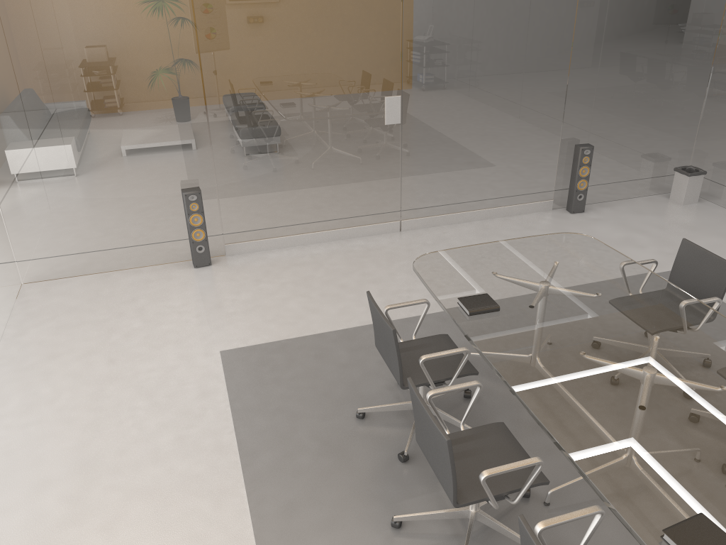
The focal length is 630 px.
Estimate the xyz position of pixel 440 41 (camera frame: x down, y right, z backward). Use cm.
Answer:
(-203, 68, -553)

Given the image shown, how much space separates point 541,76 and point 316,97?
2.19 metres

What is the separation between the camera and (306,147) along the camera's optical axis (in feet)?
18.3

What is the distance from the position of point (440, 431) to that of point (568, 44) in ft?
15.4

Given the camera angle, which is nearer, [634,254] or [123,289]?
[123,289]

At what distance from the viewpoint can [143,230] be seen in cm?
548

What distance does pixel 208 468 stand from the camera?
340 cm

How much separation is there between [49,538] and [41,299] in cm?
261

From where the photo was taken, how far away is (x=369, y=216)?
606 cm

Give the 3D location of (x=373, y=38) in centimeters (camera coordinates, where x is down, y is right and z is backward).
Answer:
(-198, 9, -534)

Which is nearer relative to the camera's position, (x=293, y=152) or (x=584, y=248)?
(x=584, y=248)

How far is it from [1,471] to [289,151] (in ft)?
10.8

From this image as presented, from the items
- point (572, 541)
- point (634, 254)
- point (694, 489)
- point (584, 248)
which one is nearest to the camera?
point (694, 489)

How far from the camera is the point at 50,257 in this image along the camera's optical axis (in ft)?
17.5

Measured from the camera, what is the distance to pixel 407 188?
19.9ft

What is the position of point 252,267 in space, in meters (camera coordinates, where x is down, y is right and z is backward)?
(-0.04, -0.98, -5.57)

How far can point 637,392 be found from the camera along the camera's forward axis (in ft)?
9.08

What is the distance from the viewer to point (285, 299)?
506cm

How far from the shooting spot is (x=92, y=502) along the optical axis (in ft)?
10.5

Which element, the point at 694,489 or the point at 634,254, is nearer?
the point at 694,489

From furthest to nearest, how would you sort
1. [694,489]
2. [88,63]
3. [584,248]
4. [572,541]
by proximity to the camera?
[88,63] → [584,248] → [572,541] → [694,489]

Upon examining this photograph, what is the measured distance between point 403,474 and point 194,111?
342 cm

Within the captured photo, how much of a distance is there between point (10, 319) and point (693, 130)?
22.4 ft
